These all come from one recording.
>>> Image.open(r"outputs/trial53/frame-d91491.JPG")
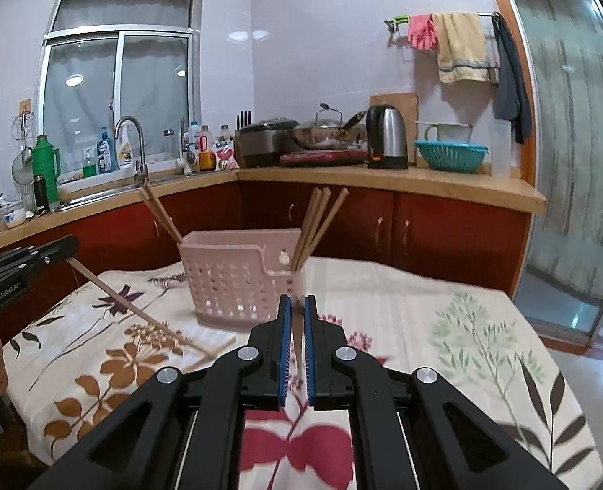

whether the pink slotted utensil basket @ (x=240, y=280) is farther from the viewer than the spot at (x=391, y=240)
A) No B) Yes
A
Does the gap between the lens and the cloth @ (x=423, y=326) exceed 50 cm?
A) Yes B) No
B
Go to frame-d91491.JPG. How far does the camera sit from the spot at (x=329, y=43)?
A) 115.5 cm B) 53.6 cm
A
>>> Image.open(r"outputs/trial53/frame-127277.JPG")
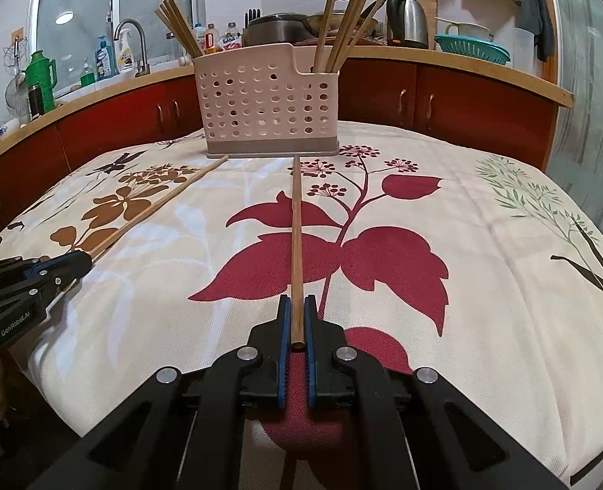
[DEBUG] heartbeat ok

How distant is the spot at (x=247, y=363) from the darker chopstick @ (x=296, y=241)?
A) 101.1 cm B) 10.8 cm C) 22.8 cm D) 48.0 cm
B
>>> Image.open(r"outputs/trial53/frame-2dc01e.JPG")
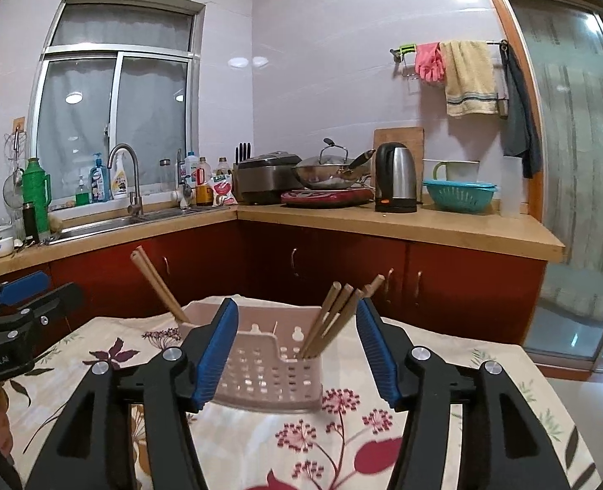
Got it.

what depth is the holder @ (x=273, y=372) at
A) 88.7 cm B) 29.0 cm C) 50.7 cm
B
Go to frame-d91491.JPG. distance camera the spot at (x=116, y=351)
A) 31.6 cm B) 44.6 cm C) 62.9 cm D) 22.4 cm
A
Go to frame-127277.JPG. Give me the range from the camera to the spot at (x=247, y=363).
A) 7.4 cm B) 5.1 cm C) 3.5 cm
A
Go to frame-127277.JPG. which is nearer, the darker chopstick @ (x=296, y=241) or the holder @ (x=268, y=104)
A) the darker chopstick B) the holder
A
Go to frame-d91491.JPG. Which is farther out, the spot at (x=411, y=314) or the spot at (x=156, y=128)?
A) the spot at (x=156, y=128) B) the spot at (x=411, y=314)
A
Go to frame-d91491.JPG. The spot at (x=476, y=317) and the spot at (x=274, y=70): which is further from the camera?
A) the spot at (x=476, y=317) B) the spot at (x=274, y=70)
B
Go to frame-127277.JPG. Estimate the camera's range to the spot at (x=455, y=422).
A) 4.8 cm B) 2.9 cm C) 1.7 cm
A
